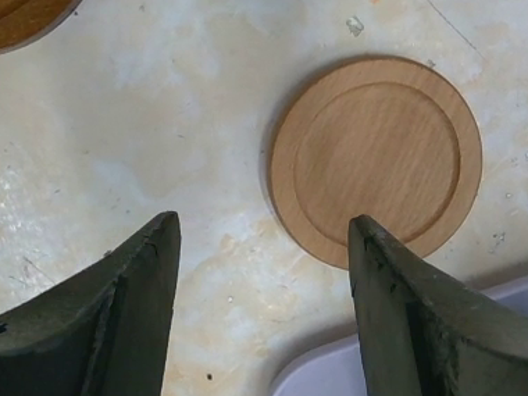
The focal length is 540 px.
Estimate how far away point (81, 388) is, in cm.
7.3
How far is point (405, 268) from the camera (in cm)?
10.3
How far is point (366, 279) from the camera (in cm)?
12.3
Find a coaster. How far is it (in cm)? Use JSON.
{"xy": [380, 141], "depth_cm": 21.9}
